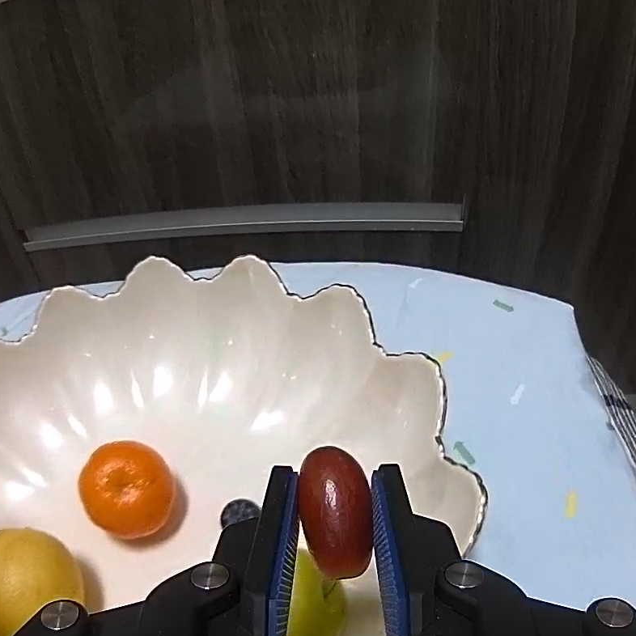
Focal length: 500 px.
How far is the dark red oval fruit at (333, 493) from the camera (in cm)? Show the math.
True size ≈ 3.2 cm
Edges: (329, 445), (341, 578)
Apparent size = √((341 - 329)² + (578 - 445)²) = 134 px
Depth = focal length × true size / apparent size = 500 × 3.2 / 134 = 11.9 cm
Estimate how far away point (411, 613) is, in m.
0.068
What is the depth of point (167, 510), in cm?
21.3
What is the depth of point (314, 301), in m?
0.253
